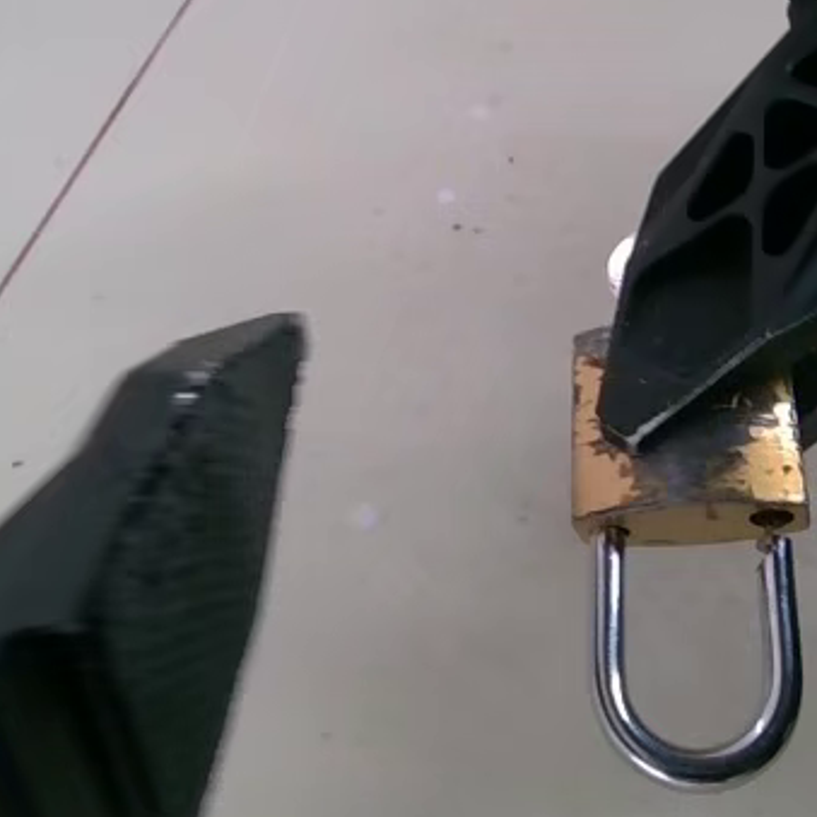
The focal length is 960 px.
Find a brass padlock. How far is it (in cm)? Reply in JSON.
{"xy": [719, 480], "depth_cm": 9.4}
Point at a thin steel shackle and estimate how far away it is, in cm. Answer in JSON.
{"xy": [697, 770], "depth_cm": 9.1}
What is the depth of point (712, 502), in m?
0.093
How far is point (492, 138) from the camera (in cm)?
25.3
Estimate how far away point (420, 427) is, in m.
0.191
